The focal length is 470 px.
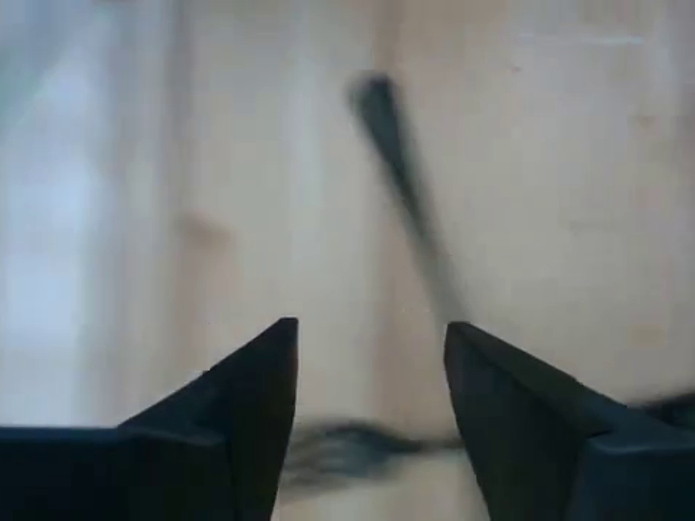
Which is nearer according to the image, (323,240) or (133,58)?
(323,240)

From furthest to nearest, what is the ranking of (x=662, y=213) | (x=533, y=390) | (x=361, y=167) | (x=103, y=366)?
(x=103, y=366), (x=361, y=167), (x=662, y=213), (x=533, y=390)

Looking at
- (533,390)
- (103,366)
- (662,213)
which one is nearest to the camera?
(533,390)

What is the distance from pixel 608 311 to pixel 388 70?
5.20 inches

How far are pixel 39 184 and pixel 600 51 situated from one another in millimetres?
309

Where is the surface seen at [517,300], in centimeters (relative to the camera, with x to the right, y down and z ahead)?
(6.4, 1.5, 17.8)

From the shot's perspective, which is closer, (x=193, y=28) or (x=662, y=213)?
(x=662, y=213)

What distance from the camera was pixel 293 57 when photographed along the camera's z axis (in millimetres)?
227

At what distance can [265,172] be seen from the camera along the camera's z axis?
0.225 metres

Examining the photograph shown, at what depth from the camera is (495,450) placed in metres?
0.077

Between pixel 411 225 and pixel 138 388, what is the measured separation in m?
0.164

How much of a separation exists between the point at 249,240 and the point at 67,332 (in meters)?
0.132

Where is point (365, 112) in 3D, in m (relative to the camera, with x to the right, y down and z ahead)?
(0.008, -0.066, 0.209)

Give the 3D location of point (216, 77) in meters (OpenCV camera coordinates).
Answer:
(-0.069, -0.096, 0.243)

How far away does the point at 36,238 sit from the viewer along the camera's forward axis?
0.923 feet

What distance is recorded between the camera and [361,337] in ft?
0.649

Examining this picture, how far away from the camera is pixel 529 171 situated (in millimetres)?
181

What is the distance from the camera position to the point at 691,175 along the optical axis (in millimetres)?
162

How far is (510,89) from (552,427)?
159mm

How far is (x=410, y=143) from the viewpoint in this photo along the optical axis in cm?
20.0

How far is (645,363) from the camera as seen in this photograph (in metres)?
0.161

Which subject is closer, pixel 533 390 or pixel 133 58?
pixel 533 390

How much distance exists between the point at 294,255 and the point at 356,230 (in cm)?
3.2
